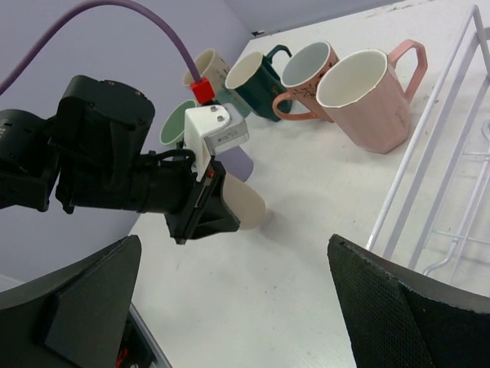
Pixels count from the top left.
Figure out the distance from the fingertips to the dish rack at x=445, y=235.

27.4cm

